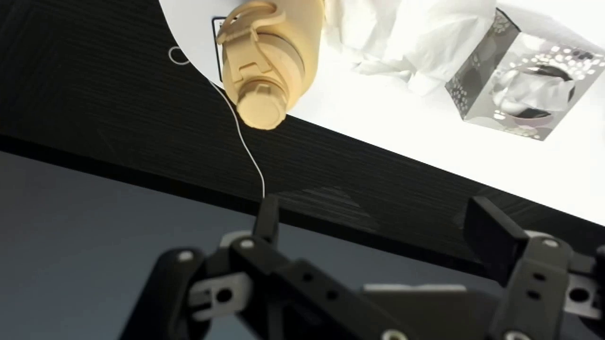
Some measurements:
(1) The surface at [94, 241] is how far from the camera? Tell me briefly.
Solution: The distance between the lens and the surface at [94, 241] is 4.8 feet.
(2) please estimate depth for the surface at [401, 234]
Tell me briefly.
Solution: Along the camera's viewing axis, the surface at [401, 234] is 6.4 feet out.
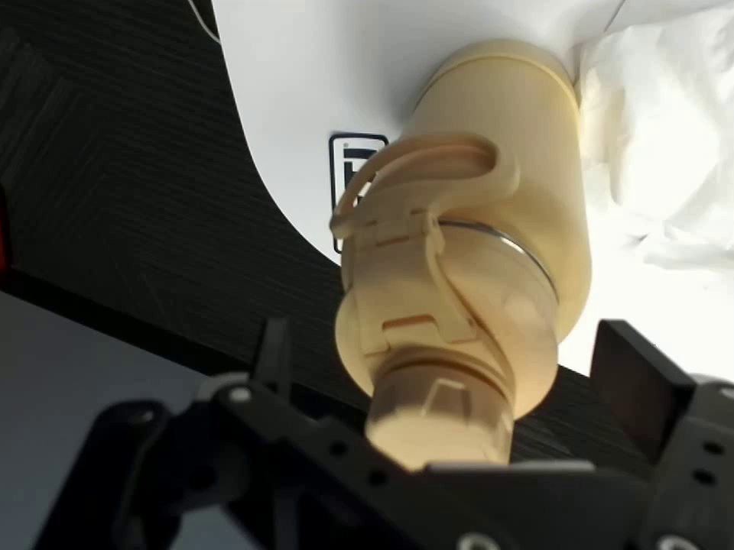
(3) The surface at [567, 393] is how far from the camera? Tell me briefly.
Solution: The distance between the lens and the surface at [567, 393] is 4.7 feet.
(4) please estimate depth for the surface at [314, 311]
Tell me briefly.
Solution: Along the camera's viewing axis, the surface at [314, 311] is 5.3 feet out.
